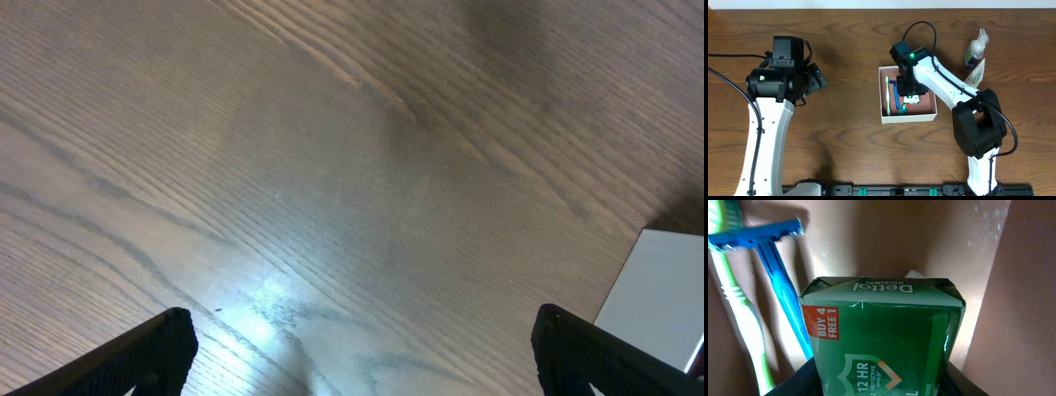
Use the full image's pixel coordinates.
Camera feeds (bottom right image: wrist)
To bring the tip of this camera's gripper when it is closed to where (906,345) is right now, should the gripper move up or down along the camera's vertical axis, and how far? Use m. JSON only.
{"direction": "up", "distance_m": 0.019}

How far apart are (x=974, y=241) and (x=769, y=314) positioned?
0.492 feet

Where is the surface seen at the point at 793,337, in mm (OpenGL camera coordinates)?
(-68, -32, -138)

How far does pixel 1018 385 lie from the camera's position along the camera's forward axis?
0.096 meters

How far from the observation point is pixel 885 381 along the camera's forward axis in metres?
0.064

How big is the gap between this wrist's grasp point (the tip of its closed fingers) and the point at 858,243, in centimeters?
7.1

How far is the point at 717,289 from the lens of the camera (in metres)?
0.120

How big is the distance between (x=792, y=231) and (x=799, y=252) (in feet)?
0.058

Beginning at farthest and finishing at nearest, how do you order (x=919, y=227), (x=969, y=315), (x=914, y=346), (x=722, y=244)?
1. (x=969, y=315)
2. (x=919, y=227)
3. (x=722, y=244)
4. (x=914, y=346)

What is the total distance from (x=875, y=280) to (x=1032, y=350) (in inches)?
3.41

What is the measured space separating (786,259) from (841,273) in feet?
0.115

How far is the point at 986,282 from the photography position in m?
0.122

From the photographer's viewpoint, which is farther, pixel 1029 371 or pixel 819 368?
pixel 1029 371

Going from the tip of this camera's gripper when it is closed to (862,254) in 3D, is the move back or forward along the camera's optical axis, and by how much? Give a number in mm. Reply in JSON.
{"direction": "forward", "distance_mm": 18}

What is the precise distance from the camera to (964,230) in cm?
10.8

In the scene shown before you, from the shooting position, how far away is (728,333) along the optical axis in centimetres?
12.8

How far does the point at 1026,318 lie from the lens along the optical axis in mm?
91

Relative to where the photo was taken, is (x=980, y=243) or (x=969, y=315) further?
(x=969, y=315)

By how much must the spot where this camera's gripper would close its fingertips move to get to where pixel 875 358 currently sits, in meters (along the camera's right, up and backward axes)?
(-0.001, 0.014, 0.035)

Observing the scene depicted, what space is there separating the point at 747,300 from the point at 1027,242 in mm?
161

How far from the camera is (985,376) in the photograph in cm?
12.5

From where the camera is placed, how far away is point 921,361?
0.199 feet

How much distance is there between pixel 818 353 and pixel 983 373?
12.3 cm

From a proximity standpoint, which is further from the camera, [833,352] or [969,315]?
[969,315]

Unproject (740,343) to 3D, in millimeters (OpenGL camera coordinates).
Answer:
(-111, -37, -139)

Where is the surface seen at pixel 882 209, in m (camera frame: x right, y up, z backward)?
(0.001, 0.050, -0.102)

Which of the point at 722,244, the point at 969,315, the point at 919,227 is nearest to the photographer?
the point at 722,244
